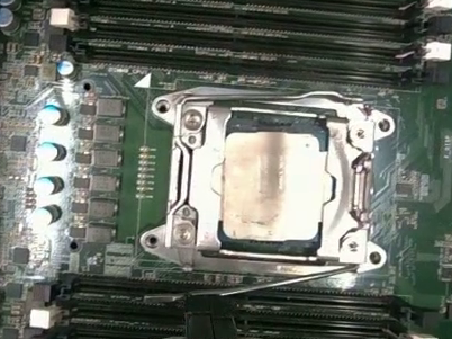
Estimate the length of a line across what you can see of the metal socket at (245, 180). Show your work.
Physical span ≈ 8.4 cm
Edge pixels: (169, 174), (370, 190)
Apparent span = √((370 - 169)² + (190 - 174)²) = 202 px
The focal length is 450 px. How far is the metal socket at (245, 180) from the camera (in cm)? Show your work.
Distance = focal length · physical span / apparent span = 450 · 8.4 / 202 = 18.7 cm
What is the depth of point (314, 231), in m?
0.181
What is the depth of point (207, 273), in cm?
18.6
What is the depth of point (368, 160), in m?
0.185
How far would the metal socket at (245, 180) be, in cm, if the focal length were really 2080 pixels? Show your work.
Distance = focal length · physical span / apparent span = 2080 · 8.4 / 202 = 86.5 cm
